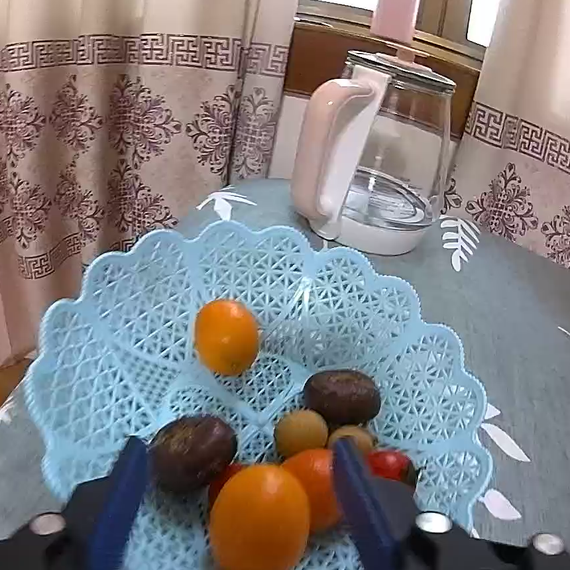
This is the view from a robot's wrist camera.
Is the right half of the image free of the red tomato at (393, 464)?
no
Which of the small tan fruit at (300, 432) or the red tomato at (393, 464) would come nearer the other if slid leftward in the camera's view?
the red tomato
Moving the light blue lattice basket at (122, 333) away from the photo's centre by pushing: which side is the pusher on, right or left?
right
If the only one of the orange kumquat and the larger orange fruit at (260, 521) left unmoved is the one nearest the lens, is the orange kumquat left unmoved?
no
